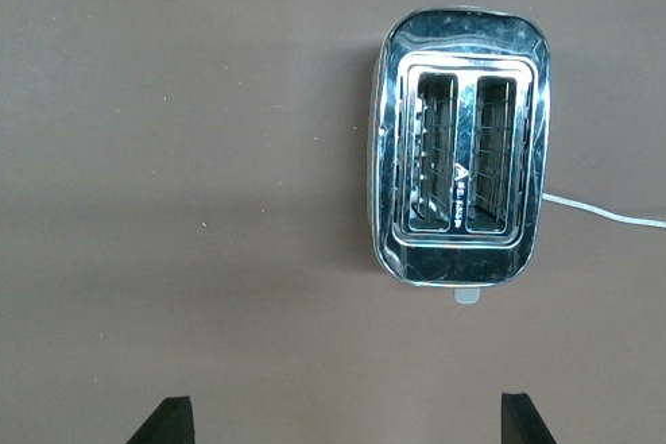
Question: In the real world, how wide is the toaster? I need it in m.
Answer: 0.157 m.

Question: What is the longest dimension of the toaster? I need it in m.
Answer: 0.247 m.

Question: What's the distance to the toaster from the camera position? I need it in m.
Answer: 0.450 m.

